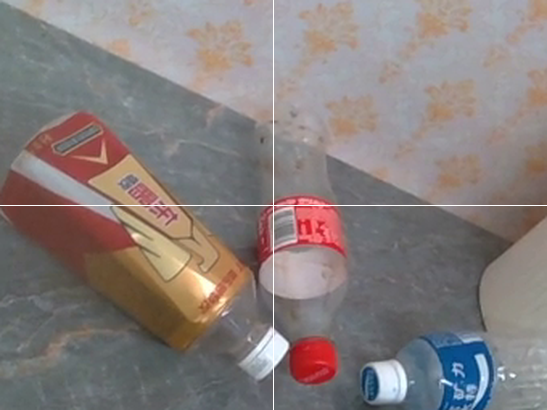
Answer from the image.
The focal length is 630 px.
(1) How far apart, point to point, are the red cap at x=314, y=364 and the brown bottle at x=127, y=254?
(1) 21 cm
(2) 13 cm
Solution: (2) 13 cm
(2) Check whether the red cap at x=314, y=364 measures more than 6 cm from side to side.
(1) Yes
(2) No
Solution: (2) No
